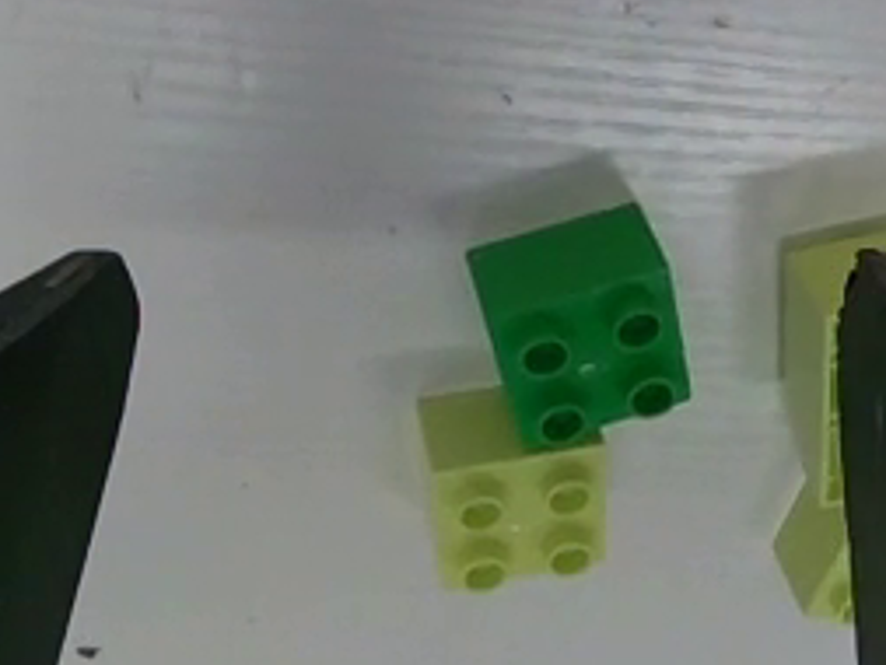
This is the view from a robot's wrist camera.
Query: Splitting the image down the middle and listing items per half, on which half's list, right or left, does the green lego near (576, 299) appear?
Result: Right.
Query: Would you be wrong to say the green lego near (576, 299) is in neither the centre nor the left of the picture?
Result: No.
